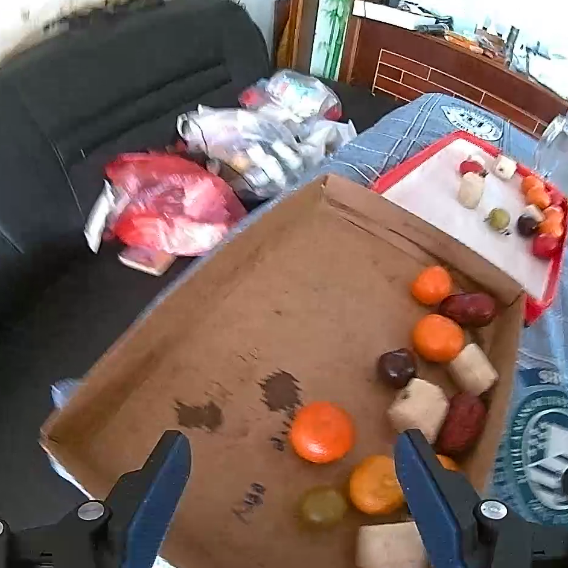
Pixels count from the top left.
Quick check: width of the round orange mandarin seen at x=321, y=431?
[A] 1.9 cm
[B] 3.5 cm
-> [B] 3.5 cm
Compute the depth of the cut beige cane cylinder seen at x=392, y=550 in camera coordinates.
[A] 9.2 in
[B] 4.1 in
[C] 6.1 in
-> [C] 6.1 in
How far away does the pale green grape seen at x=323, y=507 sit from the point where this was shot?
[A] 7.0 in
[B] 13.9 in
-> [A] 7.0 in
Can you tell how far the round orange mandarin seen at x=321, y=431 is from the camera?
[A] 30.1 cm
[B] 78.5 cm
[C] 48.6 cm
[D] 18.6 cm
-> [D] 18.6 cm
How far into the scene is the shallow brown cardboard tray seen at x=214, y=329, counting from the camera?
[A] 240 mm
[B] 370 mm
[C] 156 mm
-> [A] 240 mm
